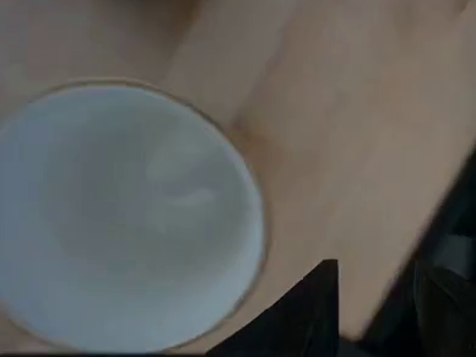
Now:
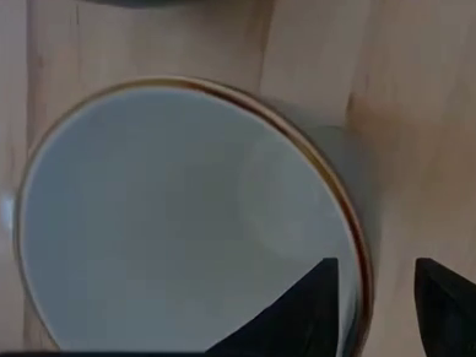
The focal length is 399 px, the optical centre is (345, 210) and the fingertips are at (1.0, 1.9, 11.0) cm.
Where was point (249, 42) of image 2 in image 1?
[169, 38]
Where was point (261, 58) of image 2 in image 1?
[172, 54]
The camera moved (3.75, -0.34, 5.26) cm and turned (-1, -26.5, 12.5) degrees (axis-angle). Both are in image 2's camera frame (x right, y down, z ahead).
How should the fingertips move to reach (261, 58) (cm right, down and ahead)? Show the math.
Match in image 1: (172, 54)
Lens distortion: small
Corrected for the turn = (172, 54) rotated by (1, 26.5, -12.5) degrees = (338, 80)
Shift in x = 338 − 261 = 77 px
Pixels from centre = 338 − 345 = -7 px
Depth = (focal length × move right − pixels from centre × move ahead) ÷ shift = (399 × 3.75 − (-7) × 5.26) ÷ 77 = (1496.25 − (-36.82)) ÷ 77 = 1533.07 ÷ 77 = 19.9 cm
Right of the camera = (x − centre x) × depth ÷ focal length = (261 − 345) × 19.9 ÷ 399 = -4.2 cm
Down from the camera = (y − centre y) × depth ÷ focal length = (58 − 210) × 19.9 ÷ 399 = -7.6 cm
From the fingertips = (right, down, depth) − fingertips = (-4.2, -7.6, 19.9) − (1.0, 1.9, 11.0) = (-5.2, -9.5, 8.9) cm
Between the fingers? no
